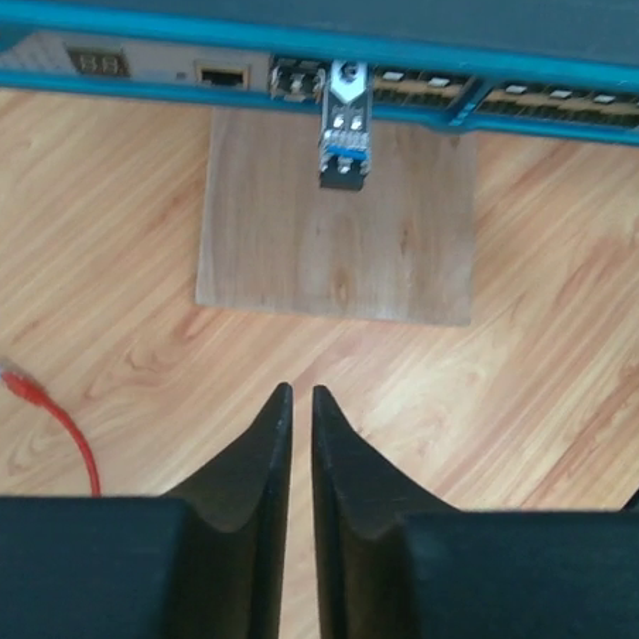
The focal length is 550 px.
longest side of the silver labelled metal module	1.3 inches
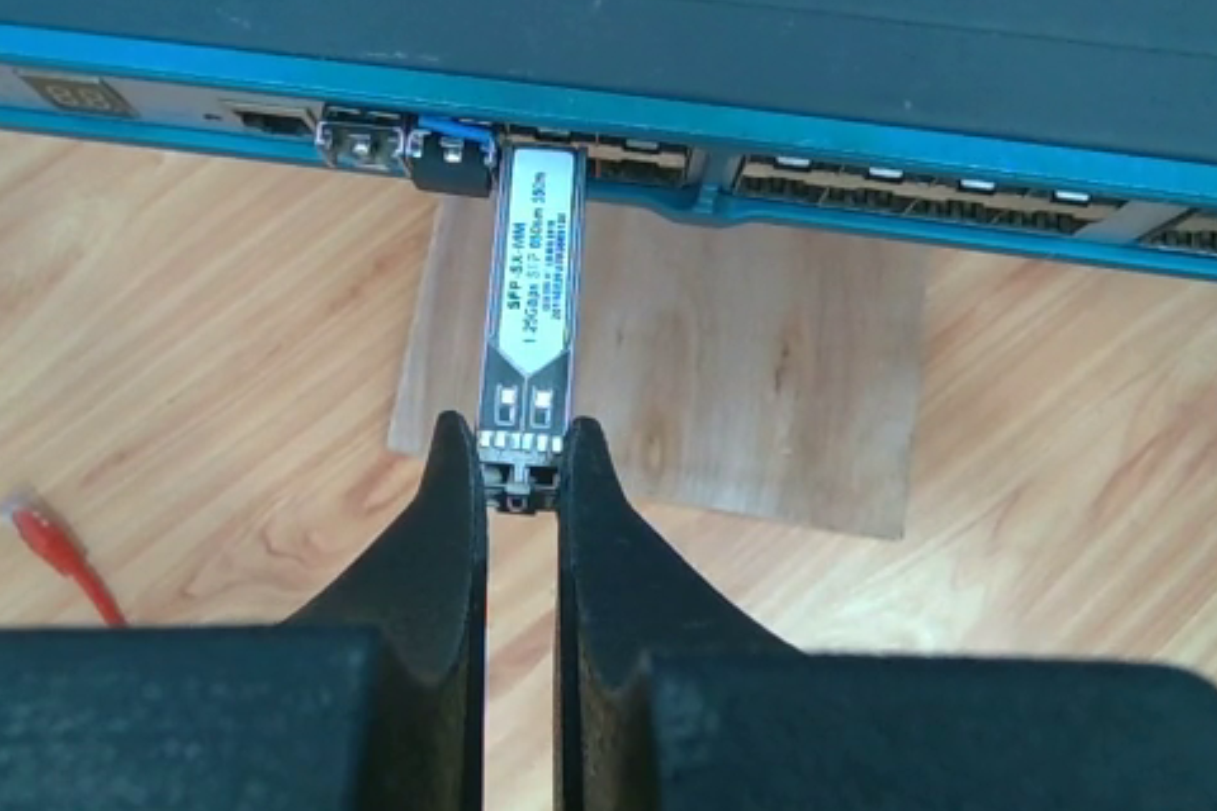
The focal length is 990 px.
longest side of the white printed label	1.3 inches
